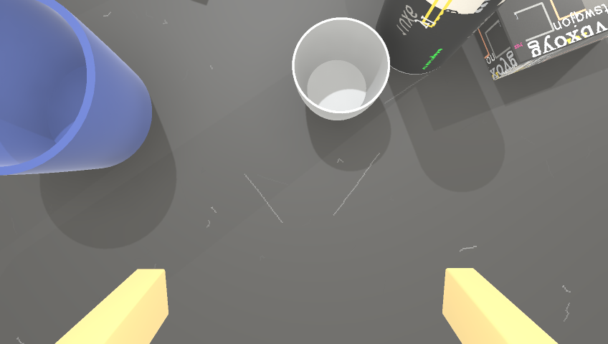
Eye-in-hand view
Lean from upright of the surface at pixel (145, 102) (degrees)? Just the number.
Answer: 7
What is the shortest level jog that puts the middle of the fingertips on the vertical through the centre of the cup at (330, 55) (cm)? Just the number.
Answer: 9.7
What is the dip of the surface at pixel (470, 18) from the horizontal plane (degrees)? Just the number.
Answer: 90
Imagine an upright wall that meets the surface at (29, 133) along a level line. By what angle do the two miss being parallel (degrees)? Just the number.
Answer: 7
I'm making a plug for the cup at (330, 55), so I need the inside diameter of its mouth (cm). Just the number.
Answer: 5.0
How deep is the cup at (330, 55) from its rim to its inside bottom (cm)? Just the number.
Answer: 4.5
